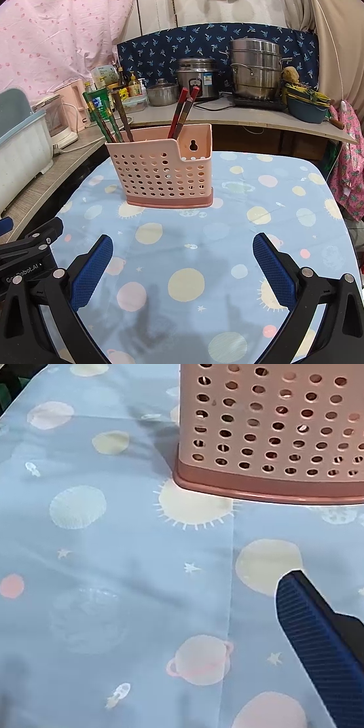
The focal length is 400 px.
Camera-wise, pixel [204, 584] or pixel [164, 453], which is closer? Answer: pixel [204, 584]
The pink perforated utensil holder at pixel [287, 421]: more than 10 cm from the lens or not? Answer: yes
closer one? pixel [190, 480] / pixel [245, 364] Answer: pixel [245, 364]
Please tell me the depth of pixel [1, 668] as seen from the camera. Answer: around 23.8 cm
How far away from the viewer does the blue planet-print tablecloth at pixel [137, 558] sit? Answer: around 29.5 cm
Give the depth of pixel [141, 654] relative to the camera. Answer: around 25.4 cm
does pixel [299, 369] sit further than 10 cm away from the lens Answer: yes
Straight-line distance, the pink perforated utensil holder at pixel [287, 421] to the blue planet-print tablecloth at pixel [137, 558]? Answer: around 14.7 cm
